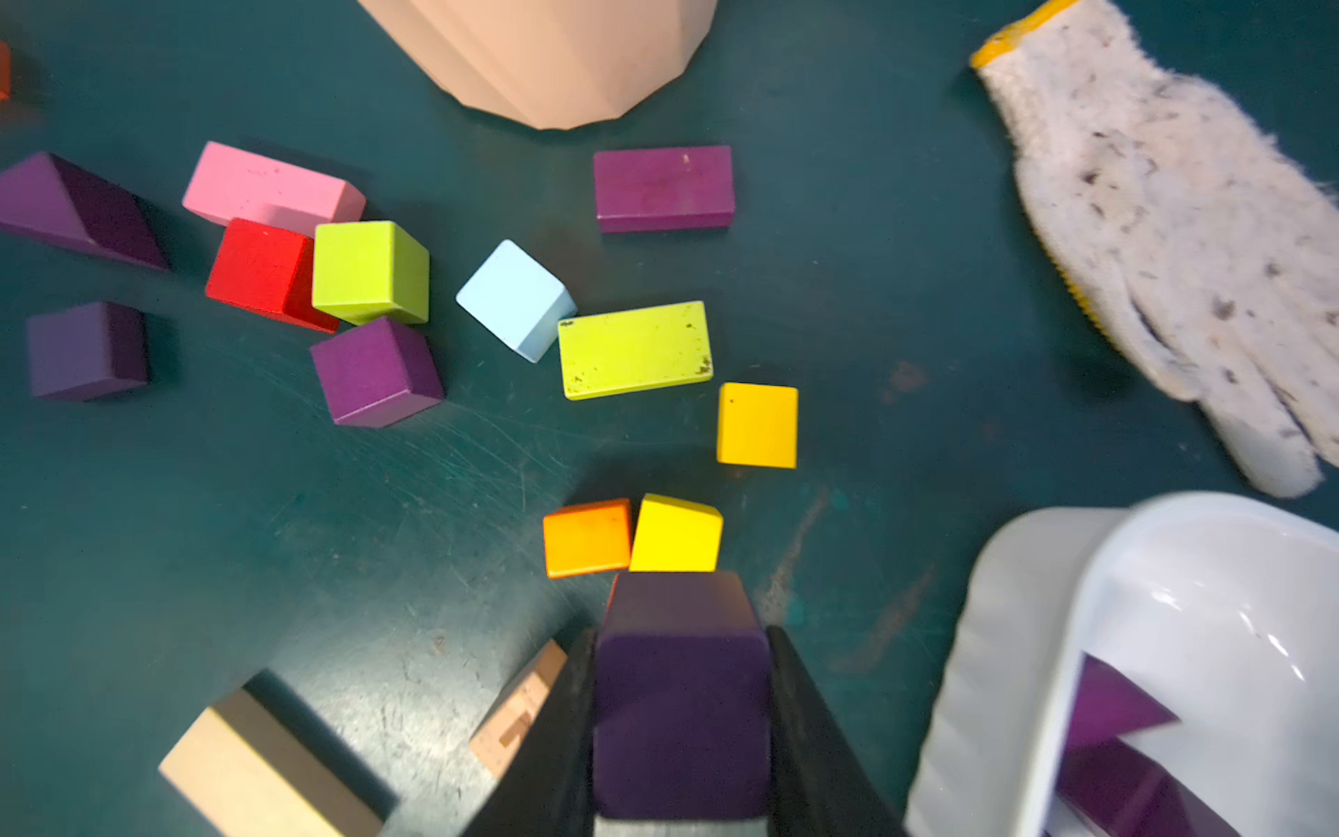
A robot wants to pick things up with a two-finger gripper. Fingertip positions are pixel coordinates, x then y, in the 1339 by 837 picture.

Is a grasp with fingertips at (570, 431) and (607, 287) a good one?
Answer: Yes

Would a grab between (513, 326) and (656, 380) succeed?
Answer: No

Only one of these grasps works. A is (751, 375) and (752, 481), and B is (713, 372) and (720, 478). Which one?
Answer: A

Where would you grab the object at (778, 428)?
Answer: [[751, 490], [752, 367]]

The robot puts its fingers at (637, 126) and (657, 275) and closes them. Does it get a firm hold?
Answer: No

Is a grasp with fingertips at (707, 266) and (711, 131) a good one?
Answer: Yes

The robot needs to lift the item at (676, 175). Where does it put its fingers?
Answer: [[581, 240], [742, 158]]

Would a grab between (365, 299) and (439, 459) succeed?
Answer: No

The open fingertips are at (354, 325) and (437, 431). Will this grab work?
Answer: No

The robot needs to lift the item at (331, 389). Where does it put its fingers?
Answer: [[342, 432], [461, 368]]

